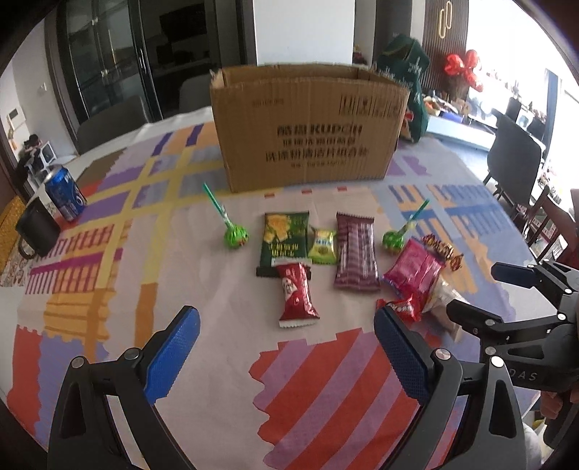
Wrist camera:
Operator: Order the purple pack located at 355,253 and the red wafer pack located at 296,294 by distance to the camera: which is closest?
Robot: the red wafer pack
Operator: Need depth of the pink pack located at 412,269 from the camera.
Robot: 19.9 cm
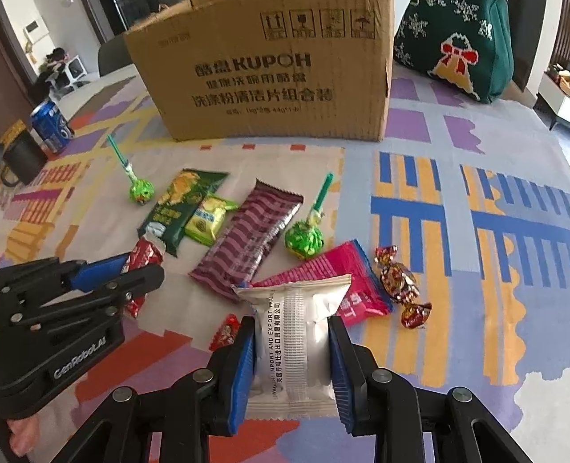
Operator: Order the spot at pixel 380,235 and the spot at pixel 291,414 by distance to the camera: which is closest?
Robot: the spot at pixel 291,414
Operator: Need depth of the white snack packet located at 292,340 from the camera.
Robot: 9.6 cm
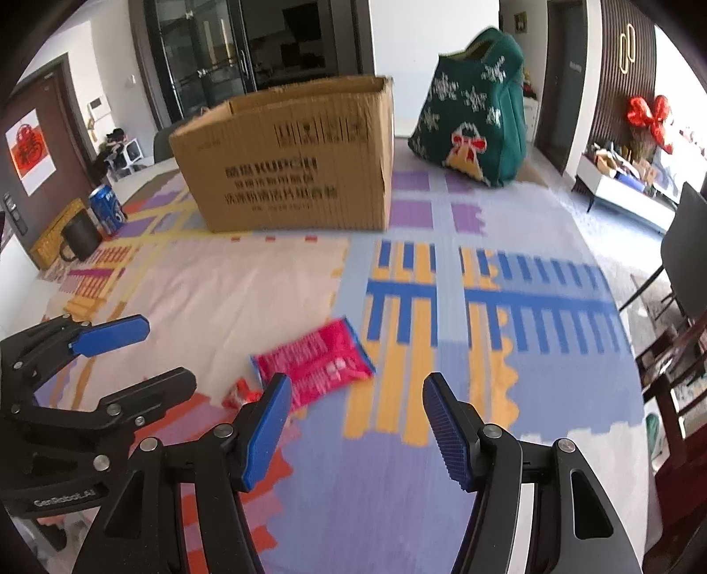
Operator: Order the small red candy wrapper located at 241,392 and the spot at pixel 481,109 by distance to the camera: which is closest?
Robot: the small red candy wrapper located at 241,392
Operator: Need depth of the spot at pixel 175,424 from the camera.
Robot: 17.2 cm
